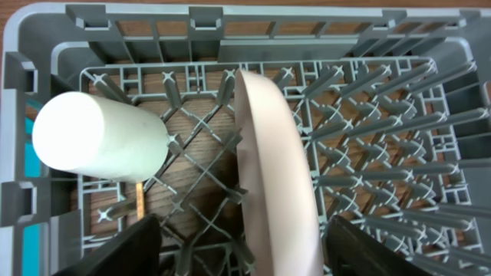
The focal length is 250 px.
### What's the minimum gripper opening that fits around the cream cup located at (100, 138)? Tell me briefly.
Around 0.063 m, I'd say.

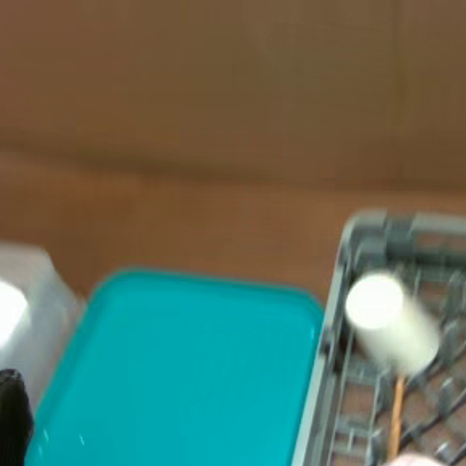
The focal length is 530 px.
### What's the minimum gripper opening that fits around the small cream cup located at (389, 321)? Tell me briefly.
Around 0.070 m, I'd say.

